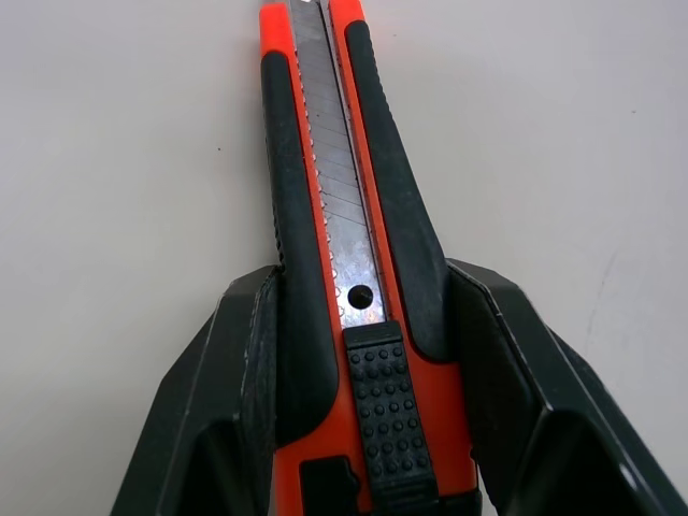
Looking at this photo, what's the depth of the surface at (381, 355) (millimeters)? 78 mm
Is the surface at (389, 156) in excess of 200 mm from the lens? No
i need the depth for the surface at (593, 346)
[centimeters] 10.3 cm
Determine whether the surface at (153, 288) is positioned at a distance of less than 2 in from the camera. No
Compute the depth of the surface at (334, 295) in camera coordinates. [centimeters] 8.4 cm
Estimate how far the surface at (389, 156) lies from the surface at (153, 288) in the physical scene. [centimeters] 6.5 cm
